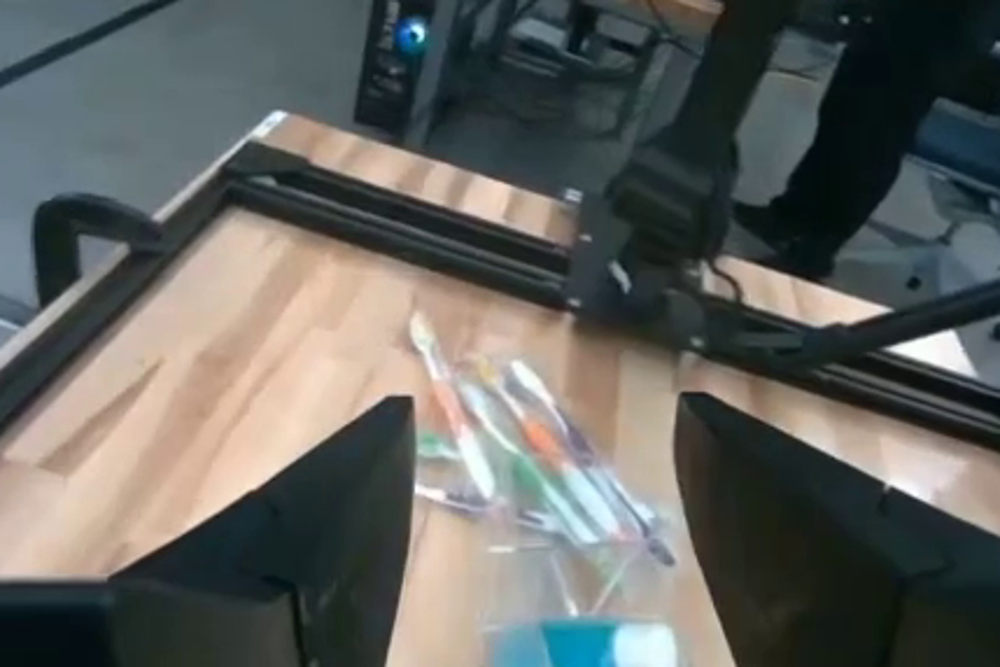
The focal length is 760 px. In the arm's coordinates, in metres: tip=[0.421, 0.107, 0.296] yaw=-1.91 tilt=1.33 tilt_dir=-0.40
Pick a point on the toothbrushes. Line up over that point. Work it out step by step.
Toothbrushes: pixel (527, 444)
Spot straight below the gripper: below the picture
Offset right in the picture ≈ 0.084 m
Offset up in the picture ≈ 0.288 m
Picture right, in the arm's axes = (cos(yaw), sin(yaw)) = (cos(-1.91), sin(-1.91)) = (-0.333, -0.943)
Picture up, in the arm's axes = (-sin(yaw), cos(yaw)) = (0.943, -0.333)
Move = offset right · picture right + offset up · picture up = 0.084 · (-0.333, -0.943) + 0.288 · (0.943, -0.333) = (0.244, -0.175) m
Goal = tip + move = (0.421, 0.107) + (0.244, -0.175) = (0.665, -0.068) m
Length of the move = √(0.244² + (-0.175)²) = 0.300 m
Lined up before the move (within 0.02 m)? 0.300 ≥ 0.02, so no
